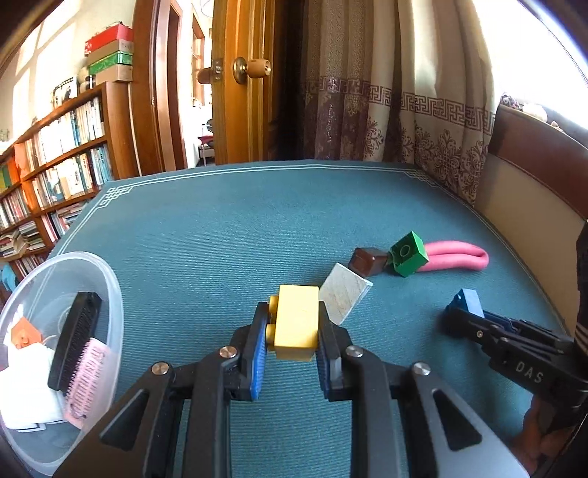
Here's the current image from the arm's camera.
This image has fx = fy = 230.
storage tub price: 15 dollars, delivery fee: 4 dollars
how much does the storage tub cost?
the storage tub costs 15 dollars.
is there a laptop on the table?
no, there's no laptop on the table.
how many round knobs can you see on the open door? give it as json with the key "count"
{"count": 2}
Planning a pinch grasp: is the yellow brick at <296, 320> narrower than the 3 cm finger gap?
yes
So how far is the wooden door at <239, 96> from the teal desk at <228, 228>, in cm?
39.7 cm
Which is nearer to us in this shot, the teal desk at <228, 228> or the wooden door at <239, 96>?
the teal desk
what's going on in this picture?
a gripper is holding a yellow block over a teal table with a few other colourful objects on it, a clear tub on the left, and a bookcase, door and curtains behind.
